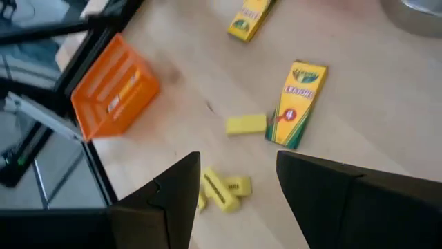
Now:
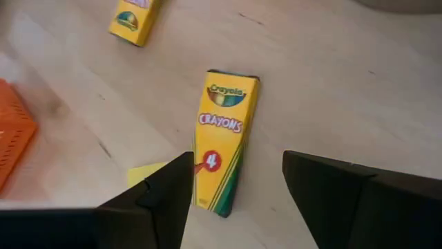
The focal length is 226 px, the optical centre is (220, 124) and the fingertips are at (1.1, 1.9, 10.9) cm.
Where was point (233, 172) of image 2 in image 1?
[302, 123]
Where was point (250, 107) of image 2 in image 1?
[320, 84]
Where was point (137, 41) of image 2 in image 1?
[246, 39]
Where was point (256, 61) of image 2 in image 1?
[327, 56]
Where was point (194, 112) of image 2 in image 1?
[281, 85]
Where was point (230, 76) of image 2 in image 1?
[309, 65]
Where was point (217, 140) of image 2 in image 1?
[295, 102]
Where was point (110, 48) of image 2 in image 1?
[224, 42]
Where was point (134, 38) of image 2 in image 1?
[244, 37]
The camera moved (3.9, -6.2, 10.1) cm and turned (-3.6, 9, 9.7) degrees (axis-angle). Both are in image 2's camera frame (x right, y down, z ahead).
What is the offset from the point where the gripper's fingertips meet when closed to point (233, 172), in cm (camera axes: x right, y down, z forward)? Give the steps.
Match in image 1: (302, 123)
Lens distortion: small
With the camera's turn undone = (302, 123) rotated by (3.6, -9, -9.7) degrees = (262, 99)
Disparity in y = 99 - 172 = -73 px
Pixels from centre = 99 - 124 = -25 px
Depth = (focal length * move down - pixels from centre * move ahead) / disparity = (226 * (-6.2) - (-25) * 10.1) / (-73) = (-1401.2 - (-252.5)) / (-73) = -1148.7 / (-73) = 15.7 cm
Right of the camera = (x - centre x) * depth / focal length = (233 - 220) * 15.7 / 226 = 0.9 cm
Down from the camera = (y - centre y) * depth / focal length = (172 - 124) * 15.7 / 226 = 3.3 cm
From the fingertips = (right, down, depth) - fingertips = (0.9, 3.3, 15.7) - (1.1, 1.9, 10.9) = (-0.2, 1.4, 4.8) cm
If I closed now, would that point be between the fingertips? no
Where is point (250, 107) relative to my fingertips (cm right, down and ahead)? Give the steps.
Match in image 1: (320, 84)
Lens distortion: small
With the camera's turn undone = (320, 84) rotated by (3.6, -9, -9.7) degrees = (272, 59)
Disparity in y = 59 - 107 = -48 px
Pixels from centre = 59 - 124 = -65 px
Depth = (focal length * move down - pixels from centre * move ahead) / disparity = (226 * (-6.2) - (-65) * 10.1) / (-48) = (-1401.2 - (-656.5)) / (-48) = -744.7 / (-48) = 15.5 cm
Right of the camera = (x - centre x) * depth / focal length = (250 - 220) * 15.5 / 226 = 2.1 cm
Down from the camera = (y - centre y) * depth / focal length = (107 - 124) * 15.5 / 226 = -1.2 cm
From the fingertips = (right, down, depth) - fingertips = (2.1, -1.2, 15.5) - (1.1, 1.9, 10.9) = (1.0, -3.1, 4.6) cm
If I closed now, would that point be between the fingertips? no
